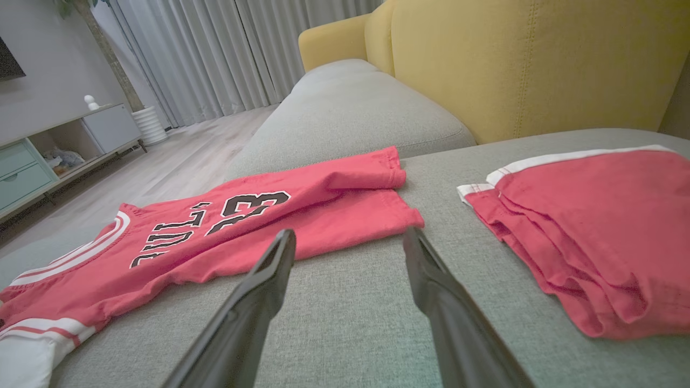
How far is the low cabinet near (54, 151) from me, looking through this camera (meters)? Format: JSON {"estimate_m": 1.936}
Checking: how far is pixel (587, 164) from my camera right now (meters)? Format: JSON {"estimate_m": 0.199}
How far does the camera sit from pixel (154, 16) (meters)? Format: JSON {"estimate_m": 2.826}
Determine whether pixel (510, 280) is positioned at a distance of less than 0.2 meters from the camera. Format: JSON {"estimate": true}
i need the depth for pixel (466, 68)
Answer in meters. Format: JSON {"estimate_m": 0.565}
How far away from the viewer does pixel (104, 313) sit (meters)? Format: JSON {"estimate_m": 0.199}
